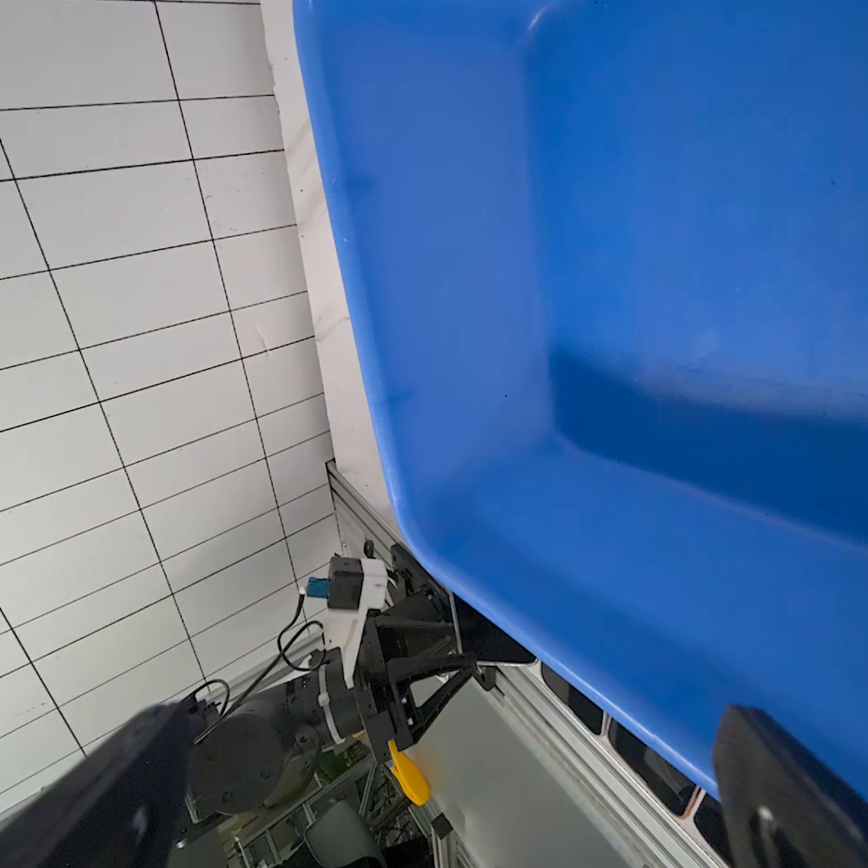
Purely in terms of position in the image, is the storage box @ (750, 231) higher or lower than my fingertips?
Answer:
higher
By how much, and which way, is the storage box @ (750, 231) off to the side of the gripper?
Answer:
12.6cm to the right
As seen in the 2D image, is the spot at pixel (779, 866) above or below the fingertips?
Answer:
below
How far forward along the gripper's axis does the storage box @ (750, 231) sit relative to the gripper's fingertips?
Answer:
18.8cm
